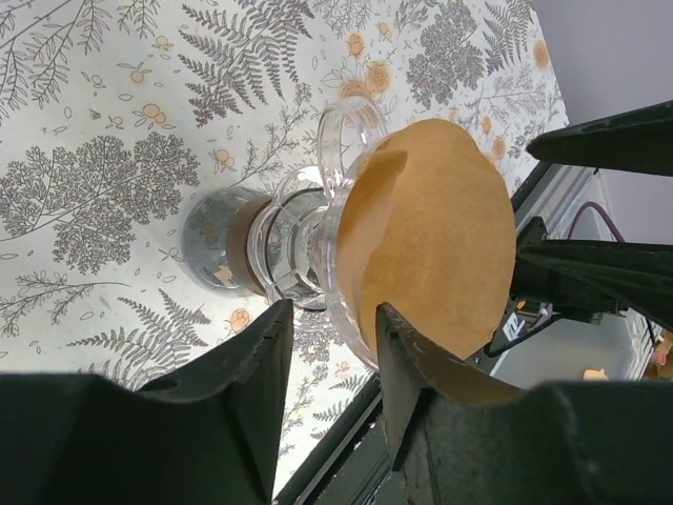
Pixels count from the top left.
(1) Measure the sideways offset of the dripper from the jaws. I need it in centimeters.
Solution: It comes to 1.8 cm to the left.
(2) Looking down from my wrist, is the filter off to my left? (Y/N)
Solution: N
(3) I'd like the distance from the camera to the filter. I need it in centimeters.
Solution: It's roughly 16.9 cm from the lens.
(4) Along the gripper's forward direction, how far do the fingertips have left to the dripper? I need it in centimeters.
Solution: I'd say 6.4 cm.
